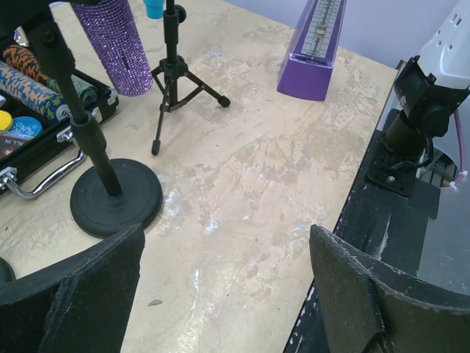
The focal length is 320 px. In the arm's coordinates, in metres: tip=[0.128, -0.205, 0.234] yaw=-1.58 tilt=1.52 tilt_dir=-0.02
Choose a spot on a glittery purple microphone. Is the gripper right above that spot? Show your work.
Glittery purple microphone: at (105, 18)
Where the gripper would land: (208, 340)
Error right in the image ≈ -0.098 m
Error up in the image ≈ 0.165 m
Image right, in the arm's axes = (cos(yaw), sin(yaw)) = (cos(-1.58), sin(-1.58)) = (-0.009, -1.000)
Image up, in the arm's axes = (-sin(yaw), cos(yaw)) = (1.000, -0.009)
Move = error right * image right + error up * image up = -0.098 * (-0.009, -1.000) + 0.165 * (1.000, -0.009) = (0.166, 0.097) m
Goal = tip + move = (0.128, -0.205) + (0.166, 0.097) = (0.294, -0.108) m
Length of the move = sqrt(0.166^2 + 0.097^2) = 0.192 m
Lined up (within 0.02 m)? 0.192 >= 0.02, so no
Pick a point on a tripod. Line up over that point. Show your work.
Tripod: at (172, 66)
Where the gripper would land: (208, 340)
Error right in the image ≈ -0.074 m
Error up in the image ≈ 0.321 m
Image right, in the arm's axes = (cos(yaw), sin(yaw)) = (cos(-1.58), sin(-1.58)) = (-0.009, -1.000)
Image up, in the arm's axes = (-sin(yaw), cos(yaw)) = (1.000, -0.009)
Move = error right * image right + error up * image up = -0.074 * (-0.009, -1.000) + 0.321 * (1.000, -0.009) = (0.322, 0.071) m
Goal = tip + move = (0.128, -0.205) + (0.322, 0.071) = (0.450, -0.134) m
Length of the move = sqrt(0.322^2 + 0.071^2) = 0.330 m
Lined up before moving (within 0.02 m)? 0.330 >= 0.02, so no
